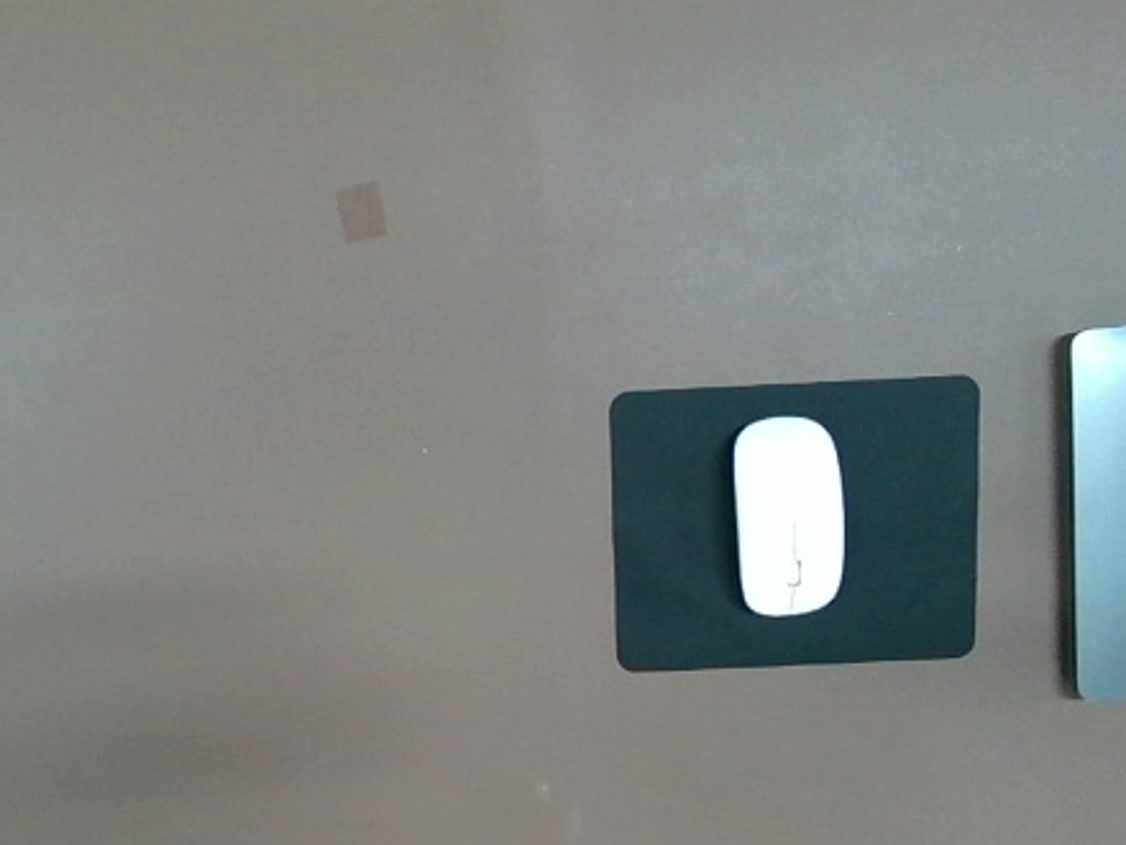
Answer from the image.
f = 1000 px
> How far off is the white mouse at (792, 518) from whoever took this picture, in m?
0.548
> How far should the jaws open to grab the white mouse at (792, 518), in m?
0.059
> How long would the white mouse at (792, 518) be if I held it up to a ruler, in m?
0.110
